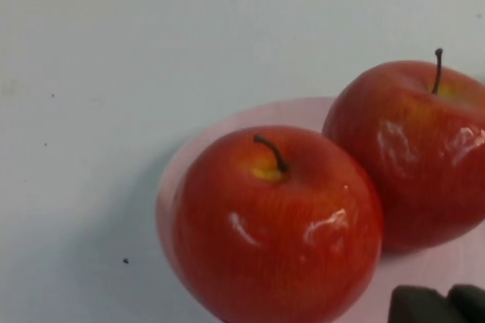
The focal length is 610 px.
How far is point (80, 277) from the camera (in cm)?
27.8
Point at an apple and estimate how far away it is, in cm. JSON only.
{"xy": [279, 221], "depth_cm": 20.1}
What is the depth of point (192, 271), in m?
0.224
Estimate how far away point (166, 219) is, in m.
0.281
